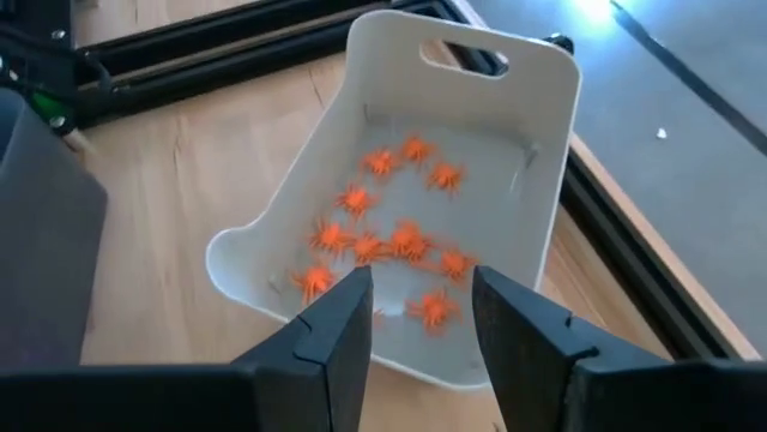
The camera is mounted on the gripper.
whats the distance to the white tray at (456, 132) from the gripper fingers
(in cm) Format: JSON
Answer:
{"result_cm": 20.1}
